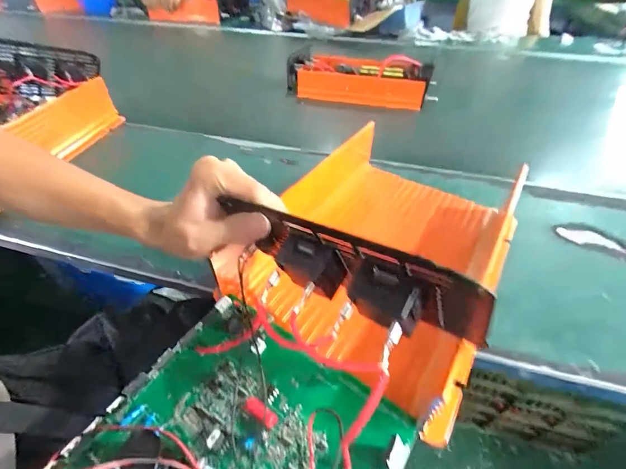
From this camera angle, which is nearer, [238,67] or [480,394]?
[480,394]

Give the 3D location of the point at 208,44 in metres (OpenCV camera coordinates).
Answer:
(-0.421, -0.766, 1.282)

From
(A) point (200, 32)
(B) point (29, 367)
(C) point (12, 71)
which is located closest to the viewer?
(B) point (29, 367)

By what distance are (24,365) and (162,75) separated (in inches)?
54.20

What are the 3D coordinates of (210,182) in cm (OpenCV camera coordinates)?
(-7.1, -3.6, 22.0)

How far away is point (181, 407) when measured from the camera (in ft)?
0.748

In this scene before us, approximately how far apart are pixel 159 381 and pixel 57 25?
1.799 meters

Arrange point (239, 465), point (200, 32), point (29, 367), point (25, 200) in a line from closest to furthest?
point (239, 465)
point (25, 200)
point (29, 367)
point (200, 32)

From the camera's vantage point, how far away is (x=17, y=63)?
513 mm

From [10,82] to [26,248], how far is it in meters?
0.354

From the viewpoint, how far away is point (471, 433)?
2.847 feet

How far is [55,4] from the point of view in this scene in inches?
52.21

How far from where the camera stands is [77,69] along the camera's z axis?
572 mm

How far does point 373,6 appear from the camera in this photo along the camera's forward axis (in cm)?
110.8

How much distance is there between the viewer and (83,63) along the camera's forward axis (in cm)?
58.0

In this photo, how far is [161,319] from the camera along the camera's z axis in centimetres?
47.5

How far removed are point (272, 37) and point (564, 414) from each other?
143.3 centimetres

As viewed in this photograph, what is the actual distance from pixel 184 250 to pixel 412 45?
124.5cm

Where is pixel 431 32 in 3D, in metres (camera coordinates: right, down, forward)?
(0.435, -0.739, 1.161)

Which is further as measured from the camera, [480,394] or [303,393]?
[480,394]

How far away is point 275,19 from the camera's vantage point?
1170mm

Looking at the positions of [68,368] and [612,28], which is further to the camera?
[612,28]

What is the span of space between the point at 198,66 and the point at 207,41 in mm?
126
